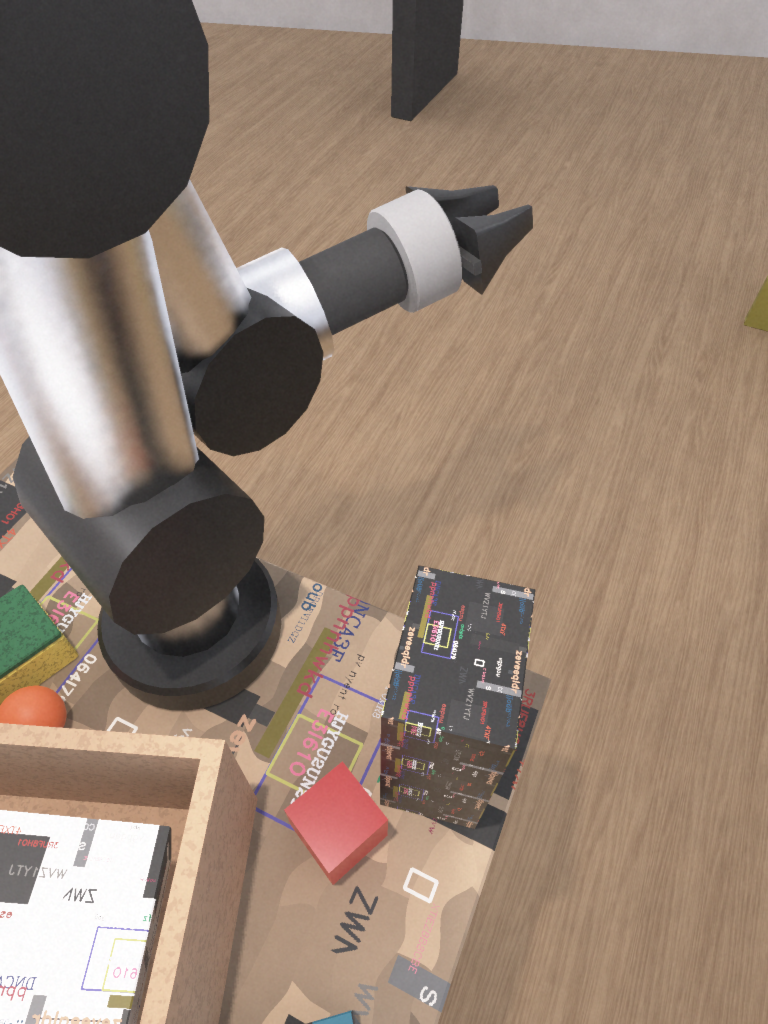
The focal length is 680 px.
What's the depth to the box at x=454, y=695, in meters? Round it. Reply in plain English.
Roughly 0.32 m.
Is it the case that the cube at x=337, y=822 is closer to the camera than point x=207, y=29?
Yes
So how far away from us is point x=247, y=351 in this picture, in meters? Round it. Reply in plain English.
Roughly 0.39 m.
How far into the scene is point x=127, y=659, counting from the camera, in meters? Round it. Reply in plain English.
The depth is 0.47 m.
